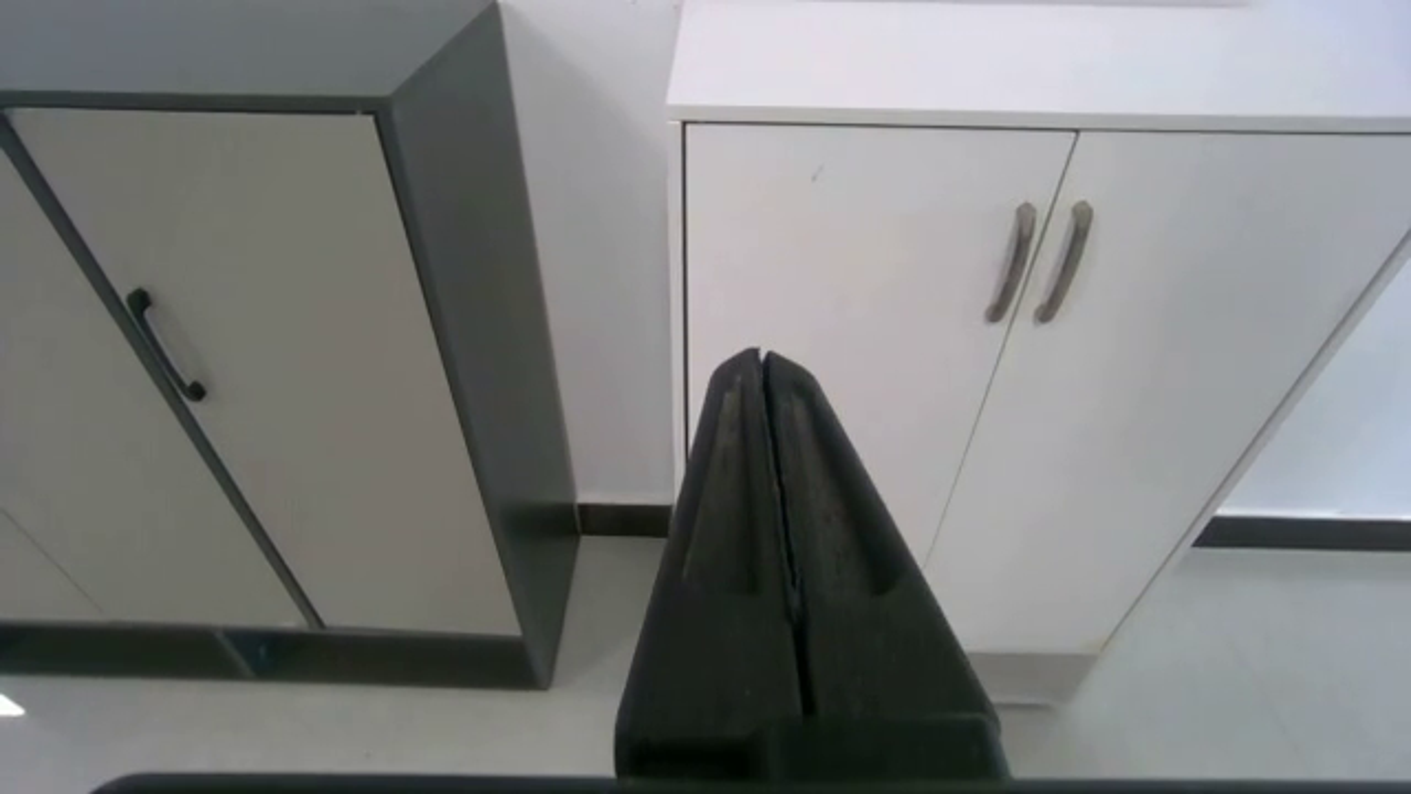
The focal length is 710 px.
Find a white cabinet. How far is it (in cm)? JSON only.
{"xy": [882, 287], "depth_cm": 41.9}
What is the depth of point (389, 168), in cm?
38.8
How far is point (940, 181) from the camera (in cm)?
37.6
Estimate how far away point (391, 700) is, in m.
0.75
